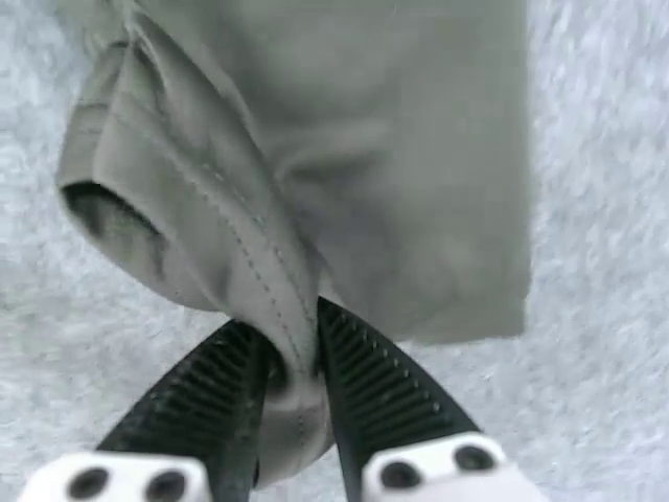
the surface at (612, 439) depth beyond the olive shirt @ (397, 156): 11 cm
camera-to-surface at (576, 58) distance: 17 cm
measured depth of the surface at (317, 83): 15 cm
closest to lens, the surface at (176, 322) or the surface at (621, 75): the surface at (621, 75)
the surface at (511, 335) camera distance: 22 cm
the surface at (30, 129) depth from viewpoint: 17 cm
